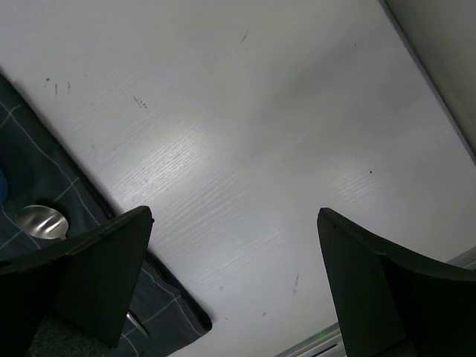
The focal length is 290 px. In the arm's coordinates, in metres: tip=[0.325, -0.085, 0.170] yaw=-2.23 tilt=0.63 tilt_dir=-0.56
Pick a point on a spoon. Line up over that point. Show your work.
Spoon: at (42, 222)
Where the gripper would land: (252, 158)
Offset right in the image ~ -0.230 m
Offset up in the image ~ -0.071 m
Image right, in the arm's axes = (cos(yaw), sin(yaw)) = (cos(-2.23), sin(-2.23)) = (-0.612, -0.790)
Image up, in the arm's axes = (-sin(yaw), cos(yaw)) = (0.790, -0.612)
Move = offset right * image right + offset up * image up = -0.230 * (-0.612, -0.790) + (-0.071) * (0.790, -0.612) = (0.085, 0.225) m
New position = tip + move = (0.325, -0.085) + (0.085, 0.225) = (0.410, 0.140) m
Distance to move = sqrt(0.085**2 + 0.225**2) = 0.241 m
Lined up before moving (within 0.02 m)? 0.241 >= 0.02, so no
